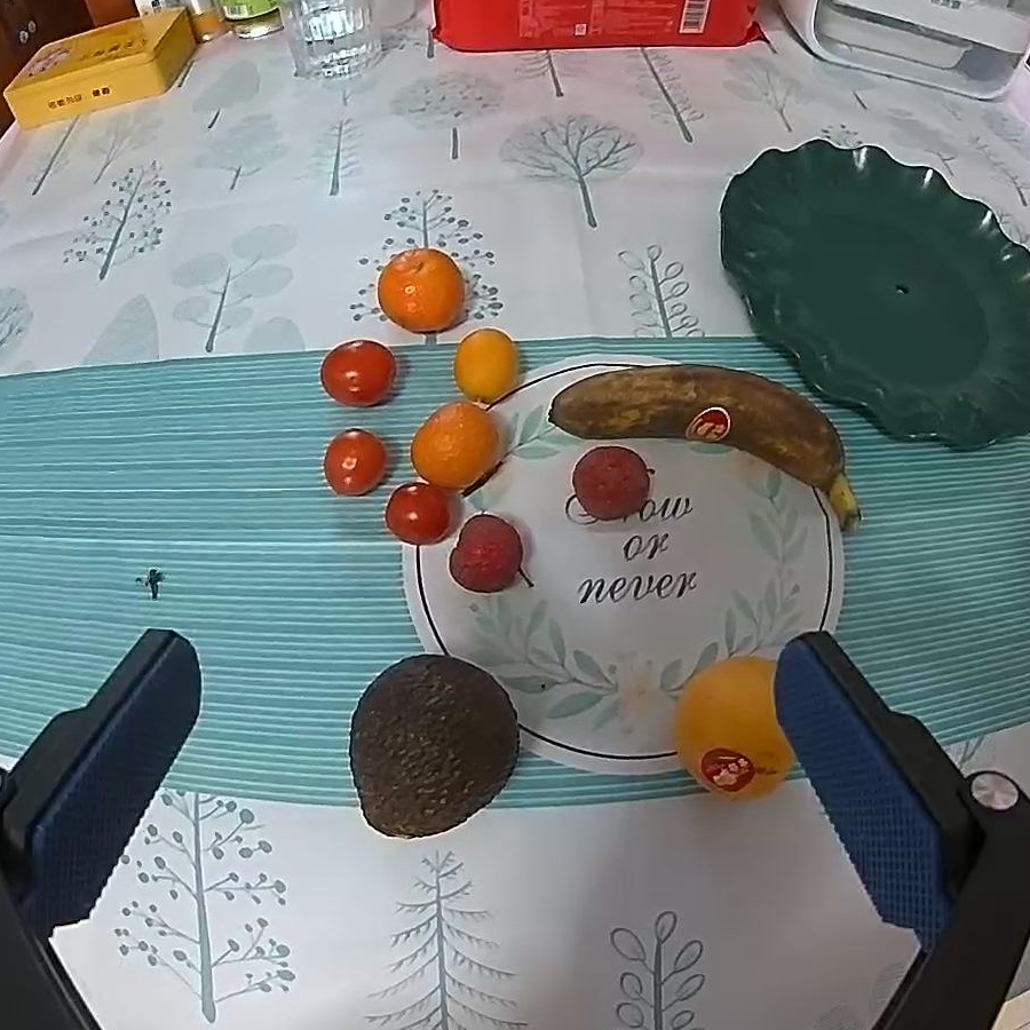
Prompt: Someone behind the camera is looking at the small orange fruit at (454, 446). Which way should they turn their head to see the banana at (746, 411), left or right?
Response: right

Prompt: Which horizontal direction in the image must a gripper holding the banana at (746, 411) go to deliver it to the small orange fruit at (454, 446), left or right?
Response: left

